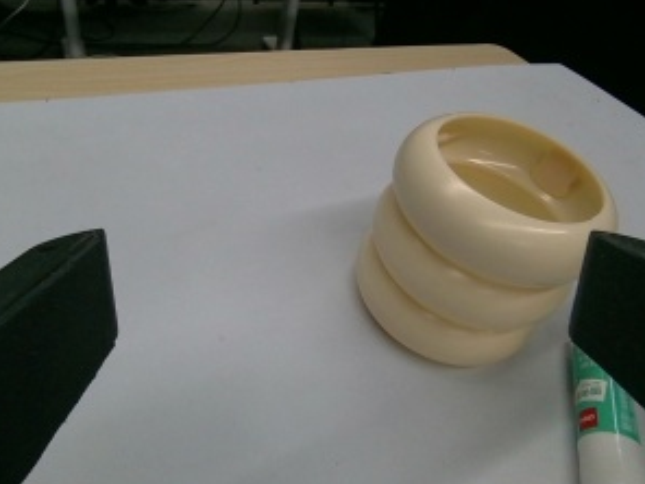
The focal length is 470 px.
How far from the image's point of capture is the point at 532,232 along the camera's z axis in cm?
18.7

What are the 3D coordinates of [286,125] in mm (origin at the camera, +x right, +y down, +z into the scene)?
(-29, -93, 375)

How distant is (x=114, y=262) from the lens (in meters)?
0.250

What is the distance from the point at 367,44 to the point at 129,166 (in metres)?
1.969

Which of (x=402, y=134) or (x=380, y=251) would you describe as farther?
(x=402, y=134)

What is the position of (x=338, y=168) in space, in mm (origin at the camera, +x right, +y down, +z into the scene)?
(12, -54, 350)

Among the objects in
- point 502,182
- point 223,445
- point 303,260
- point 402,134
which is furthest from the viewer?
point 402,134

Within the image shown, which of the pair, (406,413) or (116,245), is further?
(116,245)

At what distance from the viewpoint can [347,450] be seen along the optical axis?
208 mm

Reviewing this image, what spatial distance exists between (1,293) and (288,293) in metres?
0.198

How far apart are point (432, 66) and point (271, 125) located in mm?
278

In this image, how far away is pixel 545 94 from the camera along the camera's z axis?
0.529 m

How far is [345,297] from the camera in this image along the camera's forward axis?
0.876 ft

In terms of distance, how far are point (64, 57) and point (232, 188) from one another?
1487 mm

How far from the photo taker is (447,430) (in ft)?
0.737

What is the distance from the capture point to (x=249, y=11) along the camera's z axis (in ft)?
6.647

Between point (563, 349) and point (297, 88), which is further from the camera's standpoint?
point (297, 88)

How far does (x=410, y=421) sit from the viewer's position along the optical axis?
0.733 feet

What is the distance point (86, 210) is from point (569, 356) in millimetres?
289

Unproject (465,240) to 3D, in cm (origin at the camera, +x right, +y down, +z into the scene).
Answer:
(5.7, 0.0, 19.2)

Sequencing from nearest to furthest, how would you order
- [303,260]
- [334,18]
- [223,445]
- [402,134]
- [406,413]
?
1. [223,445]
2. [406,413]
3. [303,260]
4. [402,134]
5. [334,18]

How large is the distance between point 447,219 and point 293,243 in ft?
0.385

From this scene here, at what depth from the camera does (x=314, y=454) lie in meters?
0.203
